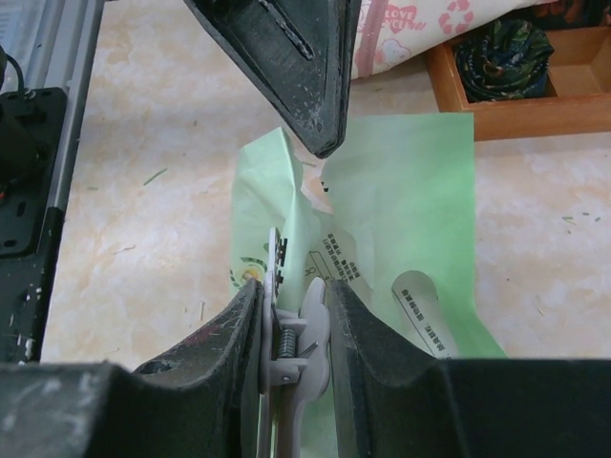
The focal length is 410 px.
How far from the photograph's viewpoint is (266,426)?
0.12 m

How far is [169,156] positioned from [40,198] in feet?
0.40

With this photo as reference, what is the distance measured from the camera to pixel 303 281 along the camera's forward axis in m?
0.15

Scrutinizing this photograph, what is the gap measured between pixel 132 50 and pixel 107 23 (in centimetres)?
6.7

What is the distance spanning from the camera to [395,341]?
9.0cm

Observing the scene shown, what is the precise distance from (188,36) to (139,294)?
1.058 ft

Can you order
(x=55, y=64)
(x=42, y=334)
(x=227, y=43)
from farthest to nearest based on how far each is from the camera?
(x=55, y=64) → (x=42, y=334) → (x=227, y=43)

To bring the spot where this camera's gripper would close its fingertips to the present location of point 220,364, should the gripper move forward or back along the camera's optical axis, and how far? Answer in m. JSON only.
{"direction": "back", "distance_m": 0.074}

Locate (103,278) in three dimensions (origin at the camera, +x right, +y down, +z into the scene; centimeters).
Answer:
(-17.2, 4.2, 35.4)

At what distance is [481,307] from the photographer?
12.79 inches

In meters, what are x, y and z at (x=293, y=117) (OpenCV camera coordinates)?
(-0.005, -0.044, 0.165)

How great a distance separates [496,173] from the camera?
1.260 feet

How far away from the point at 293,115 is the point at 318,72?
0.02 metres

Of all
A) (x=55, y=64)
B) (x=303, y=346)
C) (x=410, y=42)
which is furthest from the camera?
(x=55, y=64)

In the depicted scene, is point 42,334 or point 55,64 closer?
point 42,334

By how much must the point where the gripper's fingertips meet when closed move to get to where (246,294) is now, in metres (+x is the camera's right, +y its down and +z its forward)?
(-0.017, -0.001, -0.022)

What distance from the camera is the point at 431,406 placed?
0.04 m

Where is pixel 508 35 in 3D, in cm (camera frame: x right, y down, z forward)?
(18.4, -17.5, 36.8)

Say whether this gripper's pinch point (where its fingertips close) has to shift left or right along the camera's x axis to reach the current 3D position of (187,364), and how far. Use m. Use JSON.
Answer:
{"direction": "left", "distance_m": 0.021}

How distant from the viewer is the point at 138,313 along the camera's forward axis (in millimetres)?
337

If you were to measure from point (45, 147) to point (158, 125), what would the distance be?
10.9cm

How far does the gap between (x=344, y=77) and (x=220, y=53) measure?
1.202 ft

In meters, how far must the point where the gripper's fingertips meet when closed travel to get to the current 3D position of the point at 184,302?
0.22

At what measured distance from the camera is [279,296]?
148 mm

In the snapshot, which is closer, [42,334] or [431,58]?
[42,334]

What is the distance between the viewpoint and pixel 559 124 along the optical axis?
384 millimetres

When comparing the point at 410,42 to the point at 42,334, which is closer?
the point at 42,334
